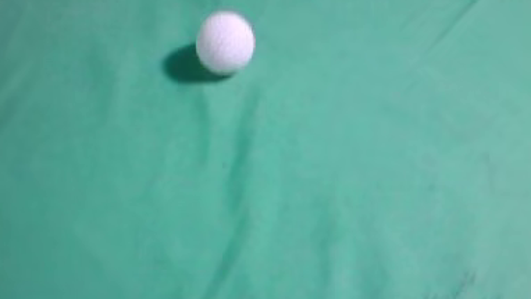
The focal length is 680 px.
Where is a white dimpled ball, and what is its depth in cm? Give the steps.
Position in the image: (227, 42)
Opposite edges: (225, 11), (225, 74)
Size in pixels = 74 - 11 = 63 px
Actual size ≈ 4.2 cm
Distance from the camera = focal length · actual size / size in pixels = 680 · 4.2 / 63 = 45.3 cm
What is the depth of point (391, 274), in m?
0.397
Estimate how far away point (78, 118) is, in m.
0.481
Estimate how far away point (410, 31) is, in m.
0.498
